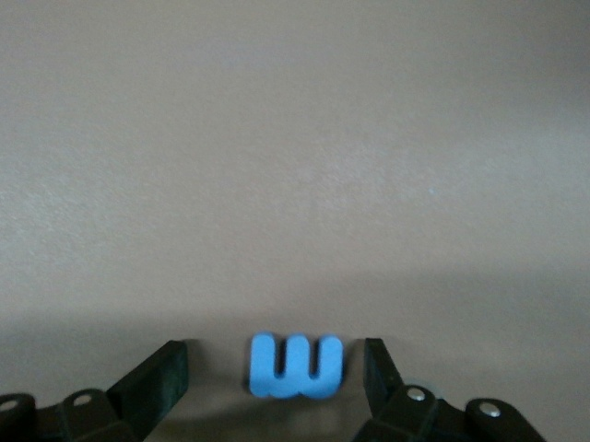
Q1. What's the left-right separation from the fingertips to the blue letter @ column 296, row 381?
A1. Best guess: 1.0 cm right.

